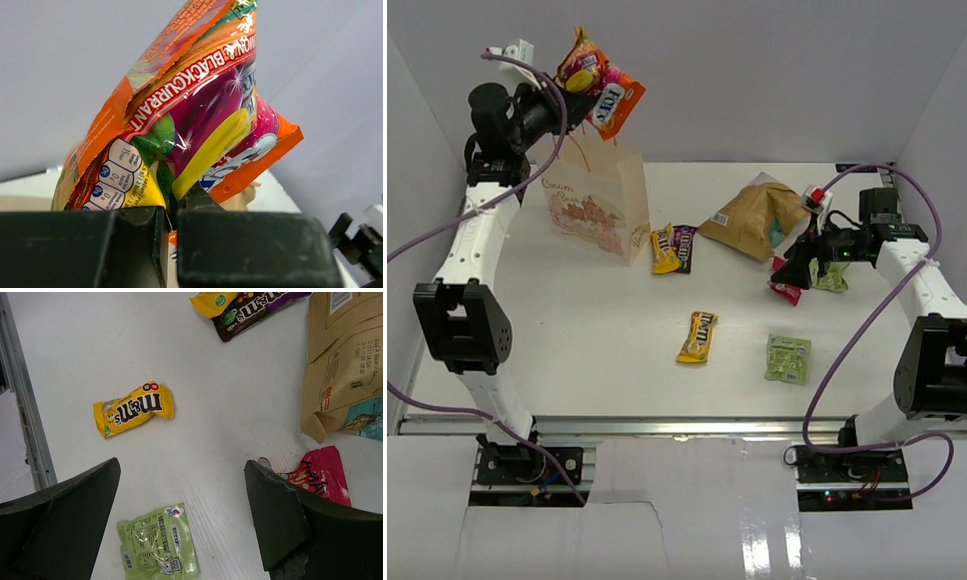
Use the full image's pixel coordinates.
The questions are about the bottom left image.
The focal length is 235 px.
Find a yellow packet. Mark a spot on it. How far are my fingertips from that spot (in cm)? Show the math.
Where the fingertips would meet: pixel (181, 465), depth ≈ 14.9 cm
Yellow packet: pixel (133, 409), depth ≈ 32.9 cm
Ahead = object depth − fingertip depth = 32.9 − 14.9 = 18.0 cm
Right of the fingertips ≈ -7.6 cm
Down from the fingertips ≈ -5.9 cm
Distance = √(ahead² + right² + down²) = √(18.0² + (-7.6)² + (-5.9)²) = 20.4 cm
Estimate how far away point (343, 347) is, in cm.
20.3
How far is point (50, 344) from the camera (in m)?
0.45
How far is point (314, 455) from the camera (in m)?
0.26
